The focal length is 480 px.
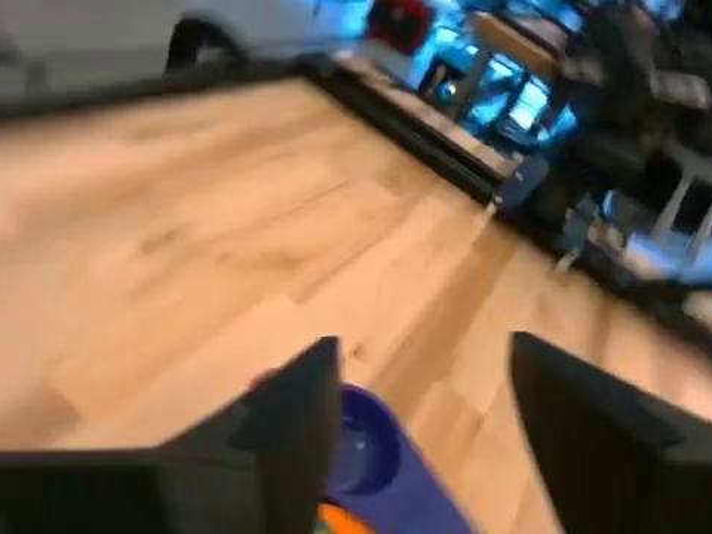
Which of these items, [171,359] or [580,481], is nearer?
[580,481]

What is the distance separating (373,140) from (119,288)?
384 millimetres

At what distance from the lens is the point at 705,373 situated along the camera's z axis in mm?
523

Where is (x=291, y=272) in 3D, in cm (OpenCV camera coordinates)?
(-5.0, 0.4, 37.8)

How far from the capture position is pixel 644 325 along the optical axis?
0.54 m

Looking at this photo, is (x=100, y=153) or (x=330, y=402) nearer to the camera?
(x=330, y=402)

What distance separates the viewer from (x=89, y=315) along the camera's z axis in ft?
0.94

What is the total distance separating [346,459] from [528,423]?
135 mm

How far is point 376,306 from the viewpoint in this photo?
15.26 inches

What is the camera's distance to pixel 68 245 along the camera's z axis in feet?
1.03

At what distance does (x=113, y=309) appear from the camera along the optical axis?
29.5 cm

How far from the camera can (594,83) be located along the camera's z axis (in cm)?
37.5

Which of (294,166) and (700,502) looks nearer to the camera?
(700,502)

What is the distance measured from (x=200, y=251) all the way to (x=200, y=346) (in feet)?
0.28

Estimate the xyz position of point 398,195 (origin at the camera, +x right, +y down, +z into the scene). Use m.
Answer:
(0.047, -0.079, 0.531)

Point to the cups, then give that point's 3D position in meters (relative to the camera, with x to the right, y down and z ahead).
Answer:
(373, 463), at (0.008, 0.087, 0.211)

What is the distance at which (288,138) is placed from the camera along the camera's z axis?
52.4 centimetres

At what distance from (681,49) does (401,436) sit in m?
0.35
